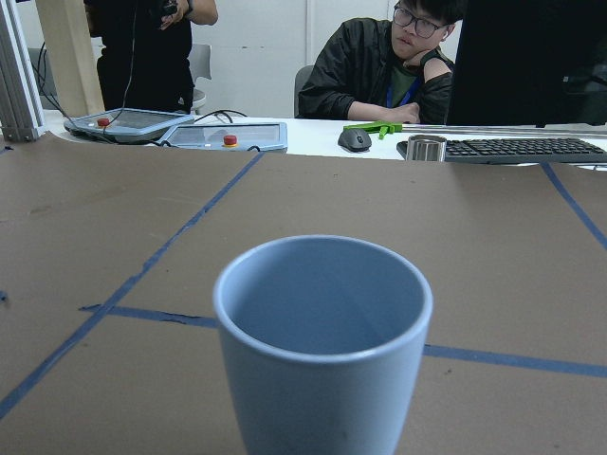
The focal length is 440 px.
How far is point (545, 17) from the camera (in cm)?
61.4
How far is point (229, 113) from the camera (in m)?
1.339
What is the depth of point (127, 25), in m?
1.551
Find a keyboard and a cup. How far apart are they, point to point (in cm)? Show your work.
Keyboard: at (546, 149), depth ≈ 96.8 cm
Cup: at (323, 315), depth ≈ 20.6 cm
Offset across the image ≈ 56.7 cm
Depth offset = 96.8 − 20.6 = 76.2 cm
Total distance = √(offset across the image² + depth offset²) = √(56.7² + 76.2²) = 95.0 cm
